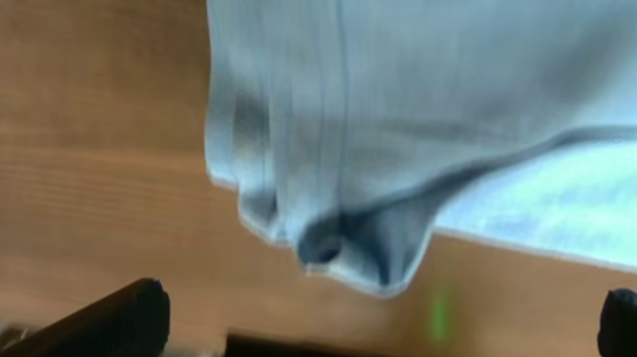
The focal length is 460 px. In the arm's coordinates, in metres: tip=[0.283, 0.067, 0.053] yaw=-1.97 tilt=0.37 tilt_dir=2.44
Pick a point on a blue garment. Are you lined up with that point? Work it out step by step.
Blue garment: at (464, 32)
Spot straight below the gripper: (408, 102)
Offset right in the image ≈ 0.013 m
Offset up in the image ≈ 0.026 m
Image right, in the arm's axes = (cos(yaw), sin(yaw)) = (cos(-1.97), sin(-1.97)) = (-0.389, -0.921)
Image up, in the arm's axes = (-sin(yaw), cos(yaw)) = (0.921, -0.389)
Move = offset right * image right + offset up * image up = 0.013 * (-0.389, -0.921) + 0.026 * (0.921, -0.389) = (0.019, -0.022) m
New position = tip + move = (0.283, 0.067) + (0.019, -0.022) = (0.302, 0.045) m
Distance to move = sqrt(0.019^2 + (-0.022)^2) = 0.029 m
Lined up (within 0.02 m)? 0.029 >= 0.02, so no
